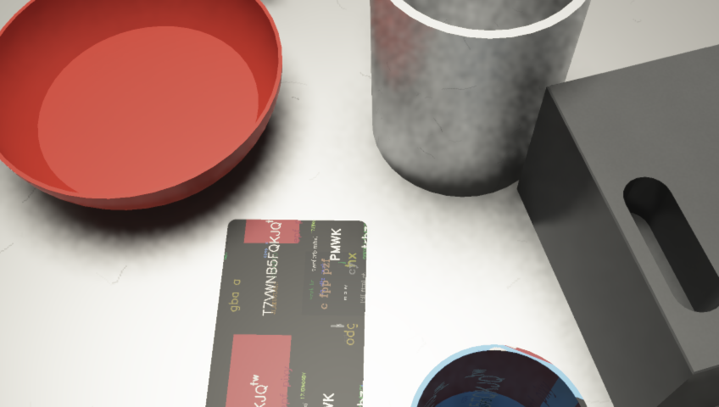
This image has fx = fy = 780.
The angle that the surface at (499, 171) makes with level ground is 90°.
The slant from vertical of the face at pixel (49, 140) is 90°.
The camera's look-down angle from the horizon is 60°.
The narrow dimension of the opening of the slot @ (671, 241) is 1.5 cm.
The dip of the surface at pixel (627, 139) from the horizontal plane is 0°.
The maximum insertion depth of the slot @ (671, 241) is 2.2 cm.
